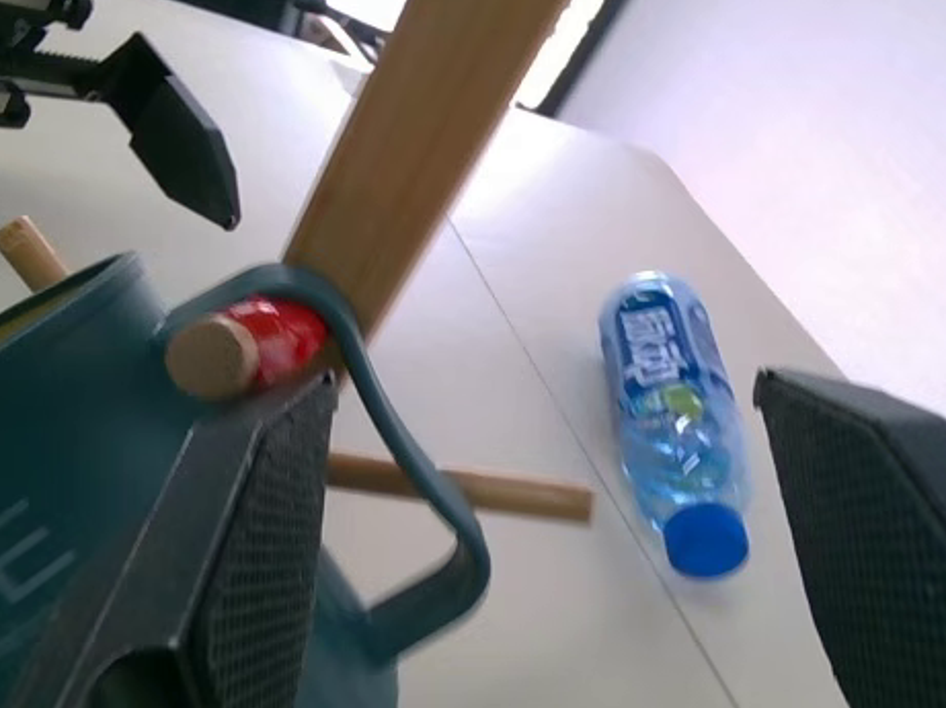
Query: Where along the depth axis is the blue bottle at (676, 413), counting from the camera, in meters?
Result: Approximately 0.415 m.
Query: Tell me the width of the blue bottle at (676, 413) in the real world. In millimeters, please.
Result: Approximately 64 mm.
